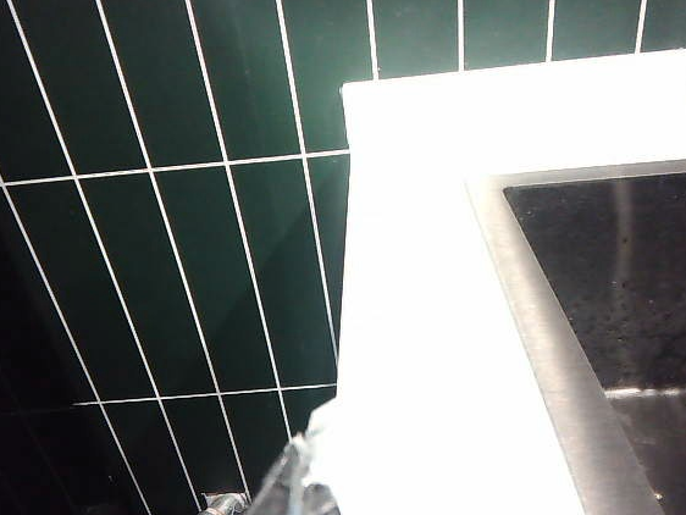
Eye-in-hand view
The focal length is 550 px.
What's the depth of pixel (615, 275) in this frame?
42.8 centimeters

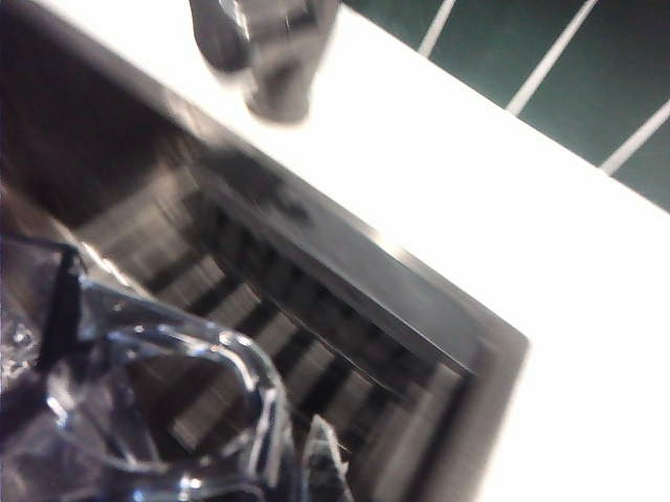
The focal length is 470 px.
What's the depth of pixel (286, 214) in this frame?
28.2 centimeters

